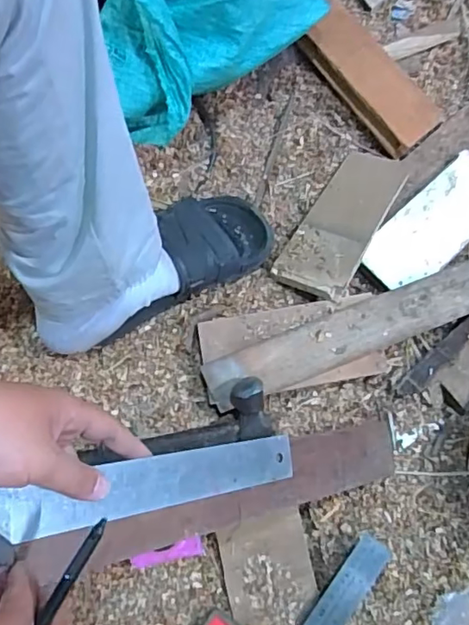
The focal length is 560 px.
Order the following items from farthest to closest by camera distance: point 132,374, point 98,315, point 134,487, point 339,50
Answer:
point 339,50 → point 132,374 → point 98,315 → point 134,487

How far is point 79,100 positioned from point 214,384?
1.117 feet

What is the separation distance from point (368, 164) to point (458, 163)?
114 millimetres

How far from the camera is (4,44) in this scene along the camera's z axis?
0.361 metres

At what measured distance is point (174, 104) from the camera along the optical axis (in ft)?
2.112

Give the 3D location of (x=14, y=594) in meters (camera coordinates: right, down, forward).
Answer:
(-0.121, 0.155, 0.301)

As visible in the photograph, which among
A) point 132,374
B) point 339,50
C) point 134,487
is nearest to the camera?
point 134,487

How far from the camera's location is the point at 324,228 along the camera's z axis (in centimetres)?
70.3

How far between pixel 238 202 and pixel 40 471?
46.9 centimetres

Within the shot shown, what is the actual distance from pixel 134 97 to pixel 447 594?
65.5cm

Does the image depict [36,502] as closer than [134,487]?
Yes

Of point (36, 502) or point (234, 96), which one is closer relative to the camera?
point (36, 502)

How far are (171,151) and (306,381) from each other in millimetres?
357

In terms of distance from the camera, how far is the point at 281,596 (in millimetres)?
596

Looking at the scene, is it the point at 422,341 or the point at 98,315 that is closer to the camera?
the point at 98,315

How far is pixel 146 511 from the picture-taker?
407 mm

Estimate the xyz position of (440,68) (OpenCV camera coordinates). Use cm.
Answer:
(29.0, -34.3, 79.6)

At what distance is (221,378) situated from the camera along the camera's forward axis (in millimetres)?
647

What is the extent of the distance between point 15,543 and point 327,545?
387mm

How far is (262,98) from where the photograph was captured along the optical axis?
769 mm

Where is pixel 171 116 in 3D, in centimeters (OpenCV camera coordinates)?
(-7.2, -22.4, 64.6)

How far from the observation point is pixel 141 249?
0.584 metres

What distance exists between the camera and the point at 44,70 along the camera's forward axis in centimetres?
39.1
